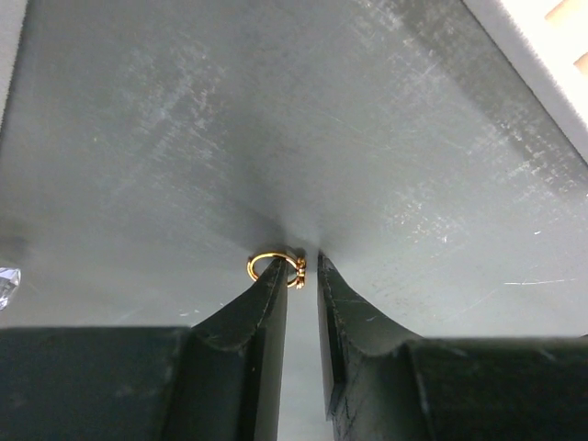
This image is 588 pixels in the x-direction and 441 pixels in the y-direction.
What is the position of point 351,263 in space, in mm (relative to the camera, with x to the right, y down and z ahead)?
(22, 18, 150)

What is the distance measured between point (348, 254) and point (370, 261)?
11 millimetres

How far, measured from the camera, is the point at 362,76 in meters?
0.098

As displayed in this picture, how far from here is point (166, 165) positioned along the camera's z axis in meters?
0.115

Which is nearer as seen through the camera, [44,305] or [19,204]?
[19,204]

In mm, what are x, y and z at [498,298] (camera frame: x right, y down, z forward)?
(96, 37, 170)

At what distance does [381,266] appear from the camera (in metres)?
0.152

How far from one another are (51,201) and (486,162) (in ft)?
0.487

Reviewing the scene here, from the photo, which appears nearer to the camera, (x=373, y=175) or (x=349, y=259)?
(x=373, y=175)

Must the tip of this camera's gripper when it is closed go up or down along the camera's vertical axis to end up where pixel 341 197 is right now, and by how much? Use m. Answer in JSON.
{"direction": "up", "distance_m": 0.028}

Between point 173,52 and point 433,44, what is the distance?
0.067m

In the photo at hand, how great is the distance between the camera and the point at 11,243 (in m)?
0.137

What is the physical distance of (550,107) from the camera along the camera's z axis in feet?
0.324

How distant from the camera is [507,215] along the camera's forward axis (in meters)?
0.134

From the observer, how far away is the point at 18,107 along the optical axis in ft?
0.330

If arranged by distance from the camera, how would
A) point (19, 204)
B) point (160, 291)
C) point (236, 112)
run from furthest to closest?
point (160, 291) → point (19, 204) → point (236, 112)

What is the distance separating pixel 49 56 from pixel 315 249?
0.103m

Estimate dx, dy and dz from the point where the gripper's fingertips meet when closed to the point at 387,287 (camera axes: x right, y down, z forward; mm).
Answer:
(39, 11, 13)

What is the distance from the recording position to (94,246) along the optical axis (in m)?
0.139

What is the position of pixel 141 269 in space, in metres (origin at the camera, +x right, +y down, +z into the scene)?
(-0.066, 0.020, 0.150)

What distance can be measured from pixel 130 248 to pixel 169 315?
0.047m

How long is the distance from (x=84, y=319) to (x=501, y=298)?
0.202m

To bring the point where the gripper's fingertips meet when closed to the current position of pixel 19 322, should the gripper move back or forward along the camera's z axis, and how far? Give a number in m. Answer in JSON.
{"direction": "forward", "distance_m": 0.024}

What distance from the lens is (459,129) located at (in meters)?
0.109

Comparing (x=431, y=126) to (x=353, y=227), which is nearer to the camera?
(x=431, y=126)

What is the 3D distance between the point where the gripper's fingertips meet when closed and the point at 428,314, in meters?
0.075

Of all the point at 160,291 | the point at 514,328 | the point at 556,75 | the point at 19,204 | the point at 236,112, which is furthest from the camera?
the point at 514,328
